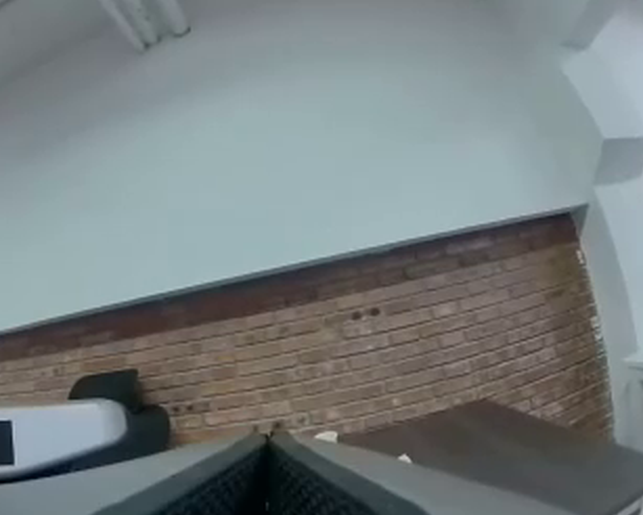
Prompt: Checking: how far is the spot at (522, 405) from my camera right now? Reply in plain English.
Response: Its depth is about 113.6 centimetres.

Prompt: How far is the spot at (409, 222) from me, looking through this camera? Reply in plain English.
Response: Close to 115.4 centimetres.

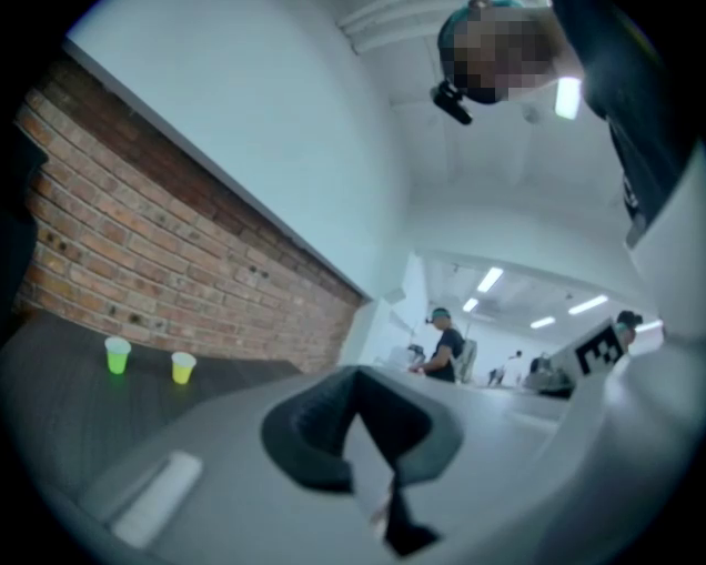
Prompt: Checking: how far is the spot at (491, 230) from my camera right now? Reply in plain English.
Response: Its depth is about 141.3 centimetres.

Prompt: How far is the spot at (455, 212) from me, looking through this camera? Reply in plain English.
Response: Close to 163.9 centimetres.

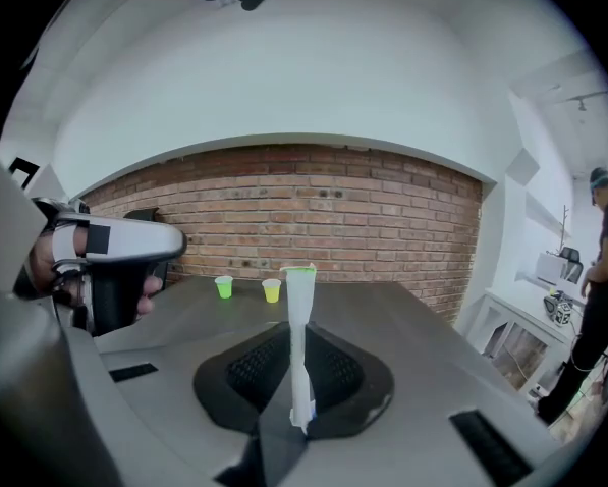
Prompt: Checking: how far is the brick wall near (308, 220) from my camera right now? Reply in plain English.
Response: Its depth is about 71.4 centimetres.

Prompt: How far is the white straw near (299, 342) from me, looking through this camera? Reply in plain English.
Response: Close to 10.2 centimetres.

